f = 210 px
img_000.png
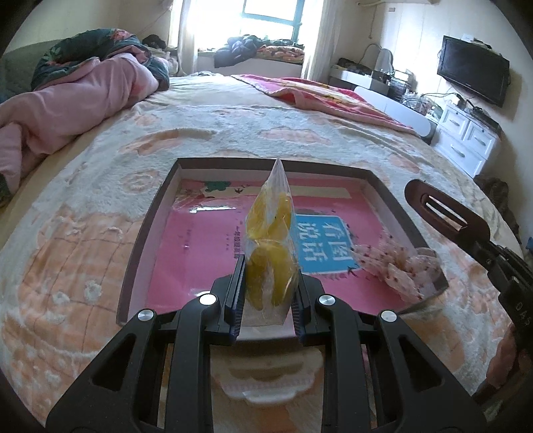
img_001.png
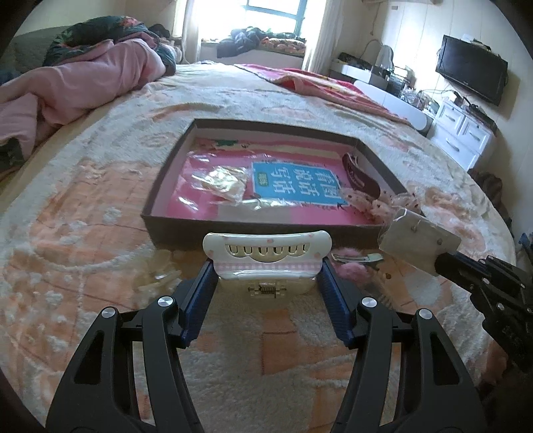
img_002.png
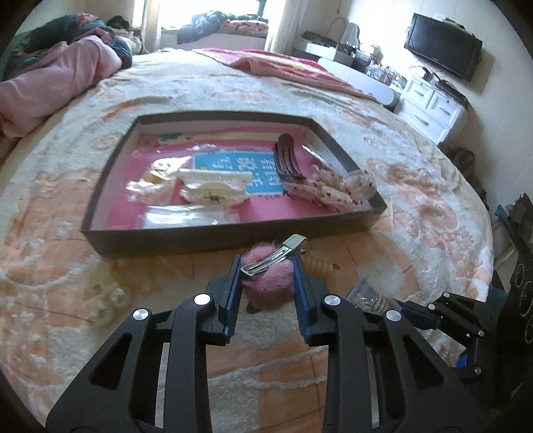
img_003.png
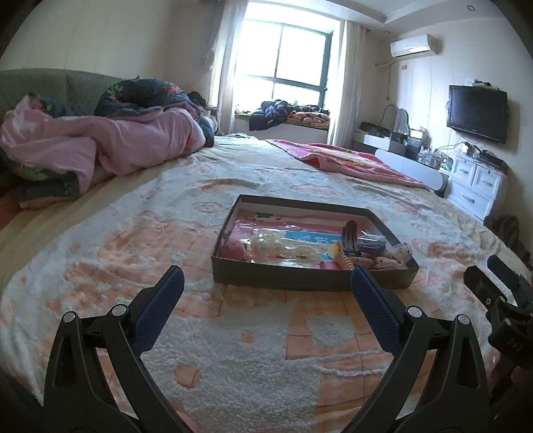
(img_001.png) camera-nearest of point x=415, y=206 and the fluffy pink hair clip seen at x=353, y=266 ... the fluffy pink hair clip seen at x=353, y=266
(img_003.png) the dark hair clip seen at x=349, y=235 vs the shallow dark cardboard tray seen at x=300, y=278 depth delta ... 5.2 in
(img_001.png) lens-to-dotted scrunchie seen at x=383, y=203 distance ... 7.9 in
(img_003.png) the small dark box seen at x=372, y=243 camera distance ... 11.6 in
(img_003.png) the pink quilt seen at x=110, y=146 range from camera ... 19.4 in
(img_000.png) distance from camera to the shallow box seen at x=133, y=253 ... 5.5 in
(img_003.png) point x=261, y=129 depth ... 106.4 in
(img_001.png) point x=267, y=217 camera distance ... 7.2 in
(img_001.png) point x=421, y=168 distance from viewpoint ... 16.6 in
